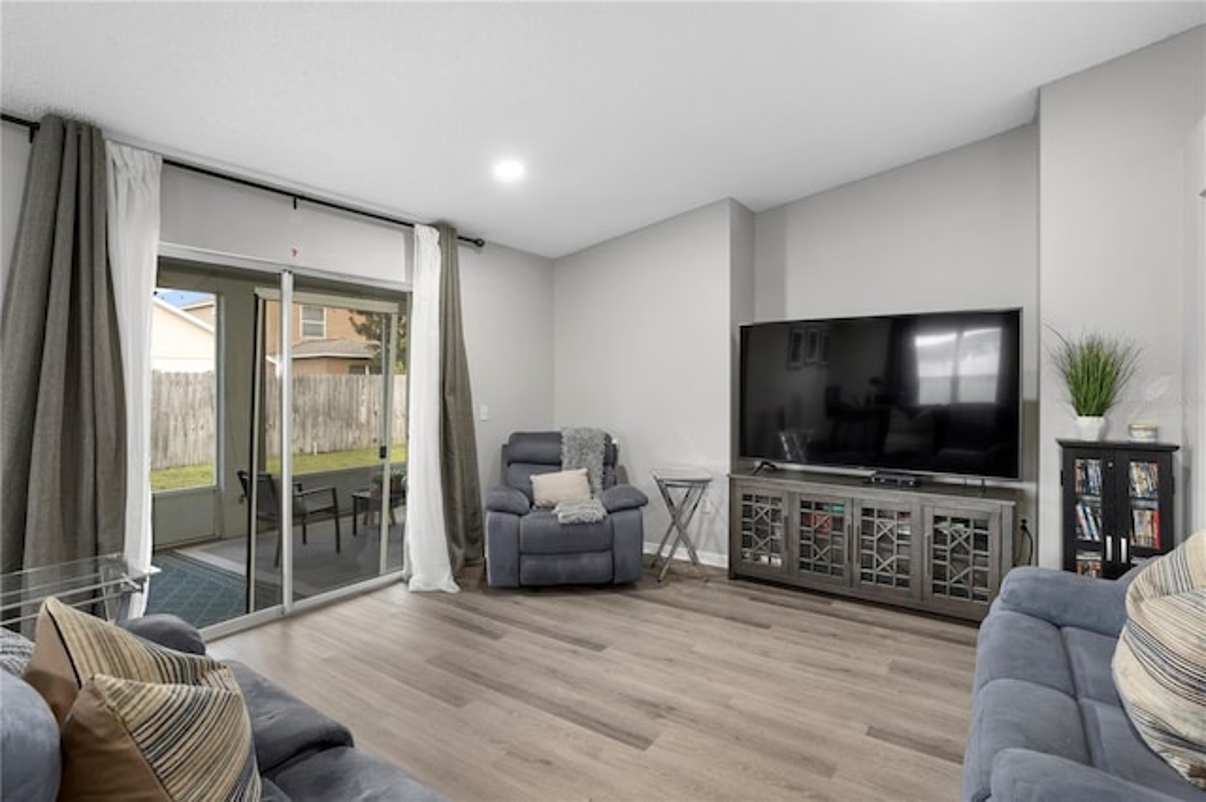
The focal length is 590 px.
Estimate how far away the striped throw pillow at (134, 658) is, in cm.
101.3
